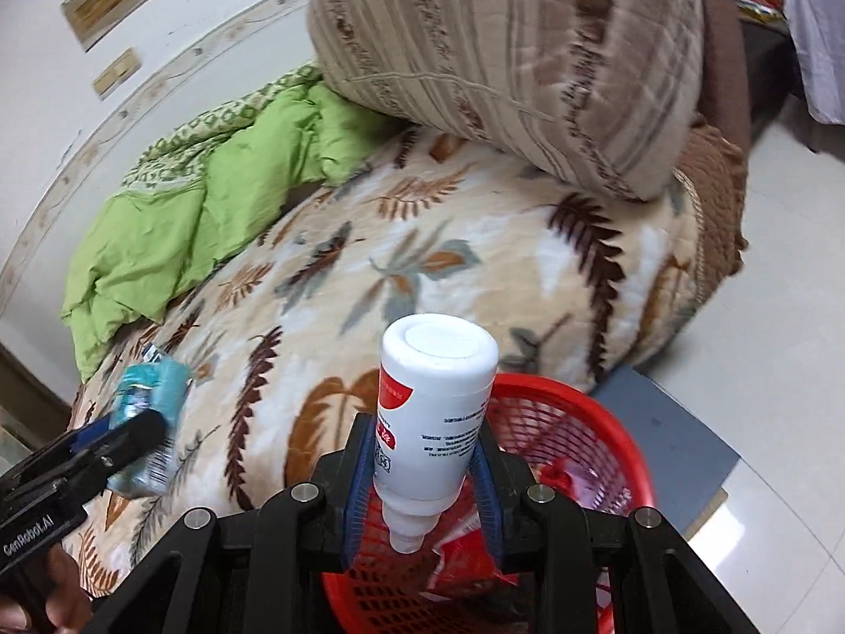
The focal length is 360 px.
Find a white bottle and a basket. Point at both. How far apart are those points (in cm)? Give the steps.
White bottle: at (434, 410), depth ≈ 8.4 cm
Basket: at (596, 422), depth ≈ 19.2 cm
Difference across the image ≈ 10.9 cm
Depth difference = 19.2 - 8.4 = 10.8 cm
Distance = √(difference across the image² + depth difference²) = √(10.9² + 10.8²) = 15.3 cm
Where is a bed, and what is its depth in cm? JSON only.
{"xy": [425, 251], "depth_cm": 39.4}
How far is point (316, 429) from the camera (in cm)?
29.9
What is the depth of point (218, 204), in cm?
72.8
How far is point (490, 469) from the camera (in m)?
0.090
